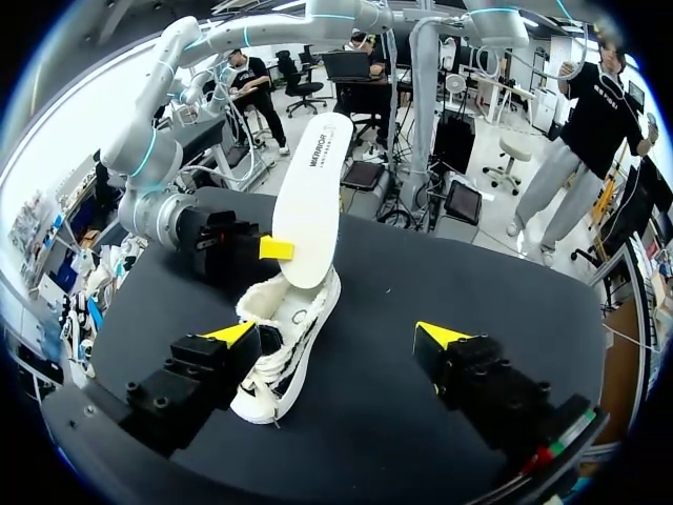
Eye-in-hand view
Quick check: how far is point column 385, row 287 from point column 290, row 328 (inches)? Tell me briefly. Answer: The 3D distance between point column 385, row 287 and point column 290, row 328 comes to 6.2 inches.
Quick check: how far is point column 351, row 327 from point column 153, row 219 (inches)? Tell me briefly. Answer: The 3D distance between point column 351, row 327 and point column 153, row 219 comes to 14.1 inches.
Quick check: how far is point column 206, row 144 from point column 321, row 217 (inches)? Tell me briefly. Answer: The 3D distance between point column 206, row 144 and point column 321, row 217 comes to 50.0 inches.
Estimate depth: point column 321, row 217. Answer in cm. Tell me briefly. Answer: In this image, the depth of point column 321, row 217 is roughly 25.9 centimetres.
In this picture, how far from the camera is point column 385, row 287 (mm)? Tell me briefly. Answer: The estimated depth of point column 385, row 287 from the camera is 337 millimetres.
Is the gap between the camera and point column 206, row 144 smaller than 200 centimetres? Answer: yep
